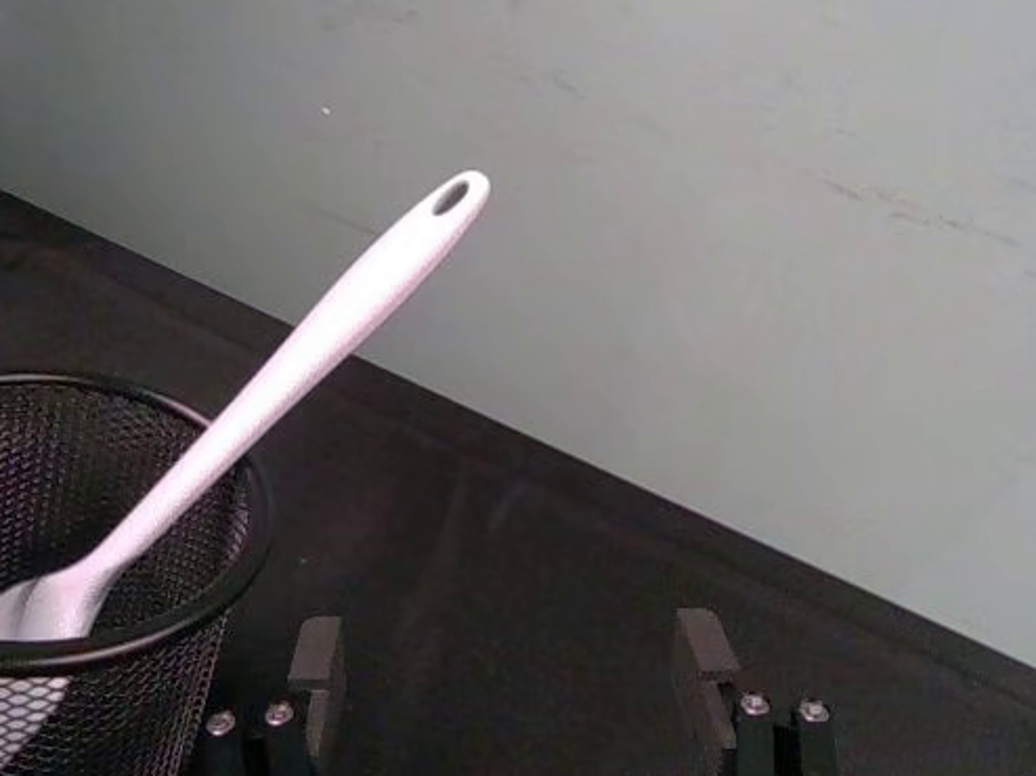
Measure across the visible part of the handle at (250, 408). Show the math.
Physical size ≈ 13.4 cm
Edge pixels: (84, 575), (483, 176)
Size in pixels = √((483 - 84)² + (575 - 176)²) = 564 px
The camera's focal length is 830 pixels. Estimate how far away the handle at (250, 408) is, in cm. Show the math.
Depth = focal length × physical size / size in pixels = 830 × 13.4 / 564 = 19.7 cm
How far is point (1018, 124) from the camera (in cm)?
59.1
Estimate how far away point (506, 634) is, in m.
0.322
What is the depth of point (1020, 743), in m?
0.364
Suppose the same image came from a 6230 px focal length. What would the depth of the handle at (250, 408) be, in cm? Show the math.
Depth = focal length × physical size / size in pixels = 6230 × 13.4 / 564 = 148.0 cm
